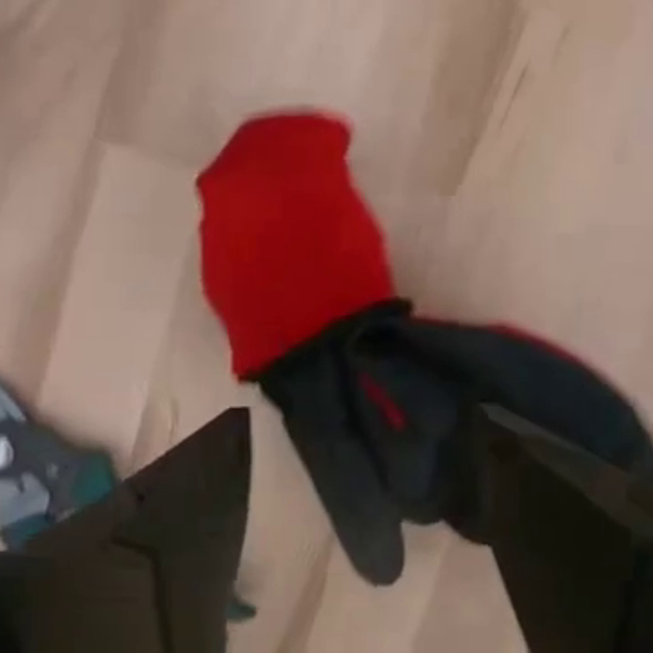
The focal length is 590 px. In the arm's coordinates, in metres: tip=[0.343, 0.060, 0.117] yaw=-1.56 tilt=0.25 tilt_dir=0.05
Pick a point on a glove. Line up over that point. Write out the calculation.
Glove: pixel (372, 374)
Where the gripper would land: (344, 364)
Offset right in the picture ≈ 0.009 m
Offset up in the picture ≈ -0.003 m
Picture right, in the arm's axes = (cos(yaw), sin(yaw)) = (cos(-1.56), sin(-1.56)) = (0.011, -1.000)
Picture up, in the arm's axes = (-sin(yaw), cos(yaw)) = (1.000, 0.011)
Move = offset right × picture right + offset up × picture up = 0.009 × (0.011, -1.000) + (-0.003) × (1.000, 0.011) = (-0.003, -0.009) m
Target = tip + move = (0.343, 0.060) + (-0.003, -0.009) = (0.340, 0.051) m
Length of the move = √((-0.003)² + (-0.009)²) = 0.009 m
Lined up already (within 0.02 m)? 0.009 < 0.02, so yes
